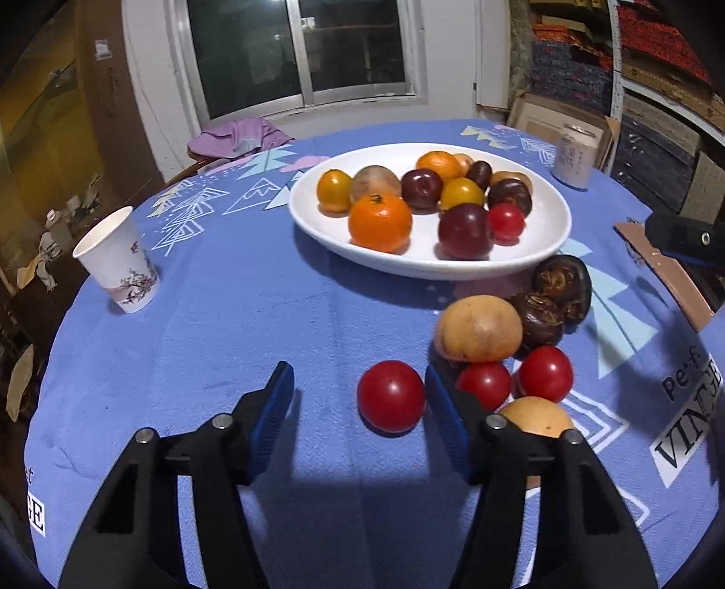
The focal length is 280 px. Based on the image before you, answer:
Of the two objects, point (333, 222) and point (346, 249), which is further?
point (333, 222)

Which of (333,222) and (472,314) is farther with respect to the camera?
(333,222)

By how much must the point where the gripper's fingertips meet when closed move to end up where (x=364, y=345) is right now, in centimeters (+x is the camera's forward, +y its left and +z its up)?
(2.9, -0.4, 0.8)

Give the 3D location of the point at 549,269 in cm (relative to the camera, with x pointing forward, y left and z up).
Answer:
(14.8, -12.3, 1.9)

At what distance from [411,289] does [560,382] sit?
11.3cm

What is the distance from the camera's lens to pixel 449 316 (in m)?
0.122

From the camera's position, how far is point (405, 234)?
7.24 inches

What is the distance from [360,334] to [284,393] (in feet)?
0.234

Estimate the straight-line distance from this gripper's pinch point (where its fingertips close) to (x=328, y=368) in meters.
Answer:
0.026

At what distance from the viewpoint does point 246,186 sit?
36.1 centimetres

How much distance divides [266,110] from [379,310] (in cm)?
141.1

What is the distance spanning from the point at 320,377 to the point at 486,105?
64.67 inches

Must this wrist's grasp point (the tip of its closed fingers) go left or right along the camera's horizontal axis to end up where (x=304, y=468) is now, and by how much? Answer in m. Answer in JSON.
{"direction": "left", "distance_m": 0.025}

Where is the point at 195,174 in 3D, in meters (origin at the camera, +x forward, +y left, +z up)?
(0.886, 0.642, 0.491)

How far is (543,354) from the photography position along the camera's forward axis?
11.2 centimetres

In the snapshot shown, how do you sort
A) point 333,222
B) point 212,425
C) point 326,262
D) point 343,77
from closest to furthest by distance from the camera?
point 212,425 < point 326,262 < point 333,222 < point 343,77

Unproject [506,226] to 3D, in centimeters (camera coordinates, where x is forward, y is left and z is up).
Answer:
(18.4, -11.2, 5.4)

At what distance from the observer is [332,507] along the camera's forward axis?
0.098m

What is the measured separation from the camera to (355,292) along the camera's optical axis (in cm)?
18.8

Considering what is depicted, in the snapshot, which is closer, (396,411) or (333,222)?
(396,411)

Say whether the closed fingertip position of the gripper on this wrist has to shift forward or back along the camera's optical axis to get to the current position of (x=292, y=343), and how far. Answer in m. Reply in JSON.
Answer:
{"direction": "forward", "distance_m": 0.034}

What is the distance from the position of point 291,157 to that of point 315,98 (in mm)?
1037

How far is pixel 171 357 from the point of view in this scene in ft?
0.537

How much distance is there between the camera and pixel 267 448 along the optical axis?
7.7cm

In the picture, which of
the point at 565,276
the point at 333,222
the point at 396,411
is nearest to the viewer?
the point at 396,411

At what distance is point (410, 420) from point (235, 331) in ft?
0.418

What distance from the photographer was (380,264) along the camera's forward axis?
162 mm
